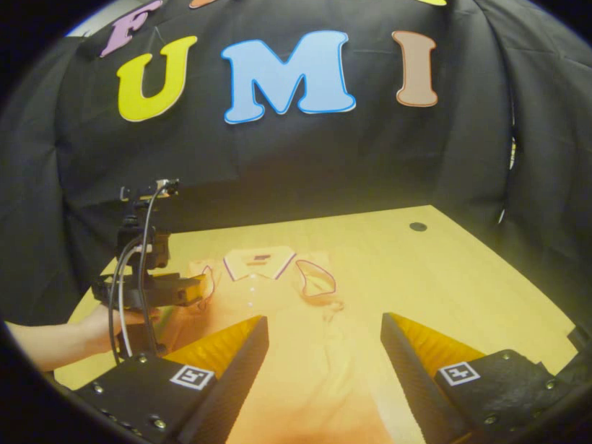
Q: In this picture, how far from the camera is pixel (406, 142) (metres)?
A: 0.594
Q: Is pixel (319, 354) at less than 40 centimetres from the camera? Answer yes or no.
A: yes
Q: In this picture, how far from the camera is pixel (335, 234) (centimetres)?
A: 61.9
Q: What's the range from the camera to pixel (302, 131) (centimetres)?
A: 56.9
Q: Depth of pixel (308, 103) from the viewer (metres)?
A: 0.527
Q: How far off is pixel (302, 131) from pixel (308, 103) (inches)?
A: 3.4
